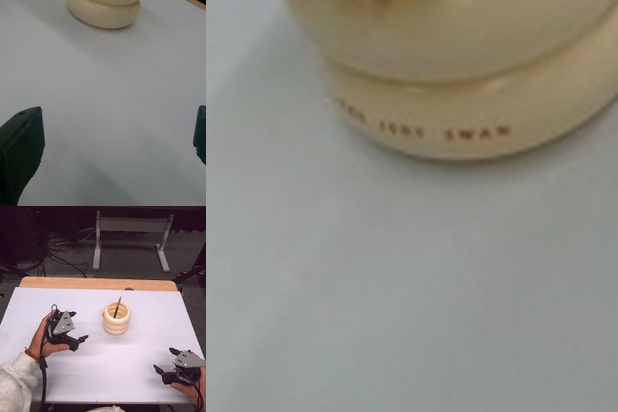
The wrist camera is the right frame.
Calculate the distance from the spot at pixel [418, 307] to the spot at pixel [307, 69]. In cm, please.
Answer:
11.0 cm
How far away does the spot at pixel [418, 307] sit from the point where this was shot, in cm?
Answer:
23.2 cm
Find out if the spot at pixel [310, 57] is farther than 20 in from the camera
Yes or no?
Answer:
No
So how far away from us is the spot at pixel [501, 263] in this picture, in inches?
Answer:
9.2 in
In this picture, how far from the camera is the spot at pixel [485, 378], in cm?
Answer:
21.4 cm
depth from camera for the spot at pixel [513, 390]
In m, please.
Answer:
0.210 m
